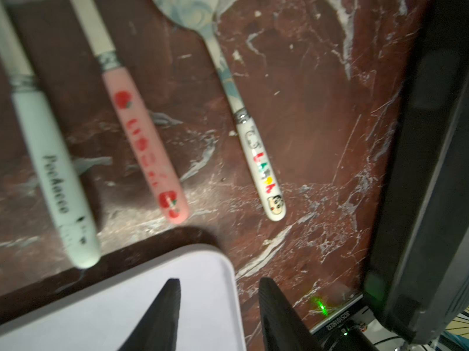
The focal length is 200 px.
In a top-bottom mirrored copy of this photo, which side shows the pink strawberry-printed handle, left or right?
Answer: left
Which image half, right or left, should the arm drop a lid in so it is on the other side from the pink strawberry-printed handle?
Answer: right
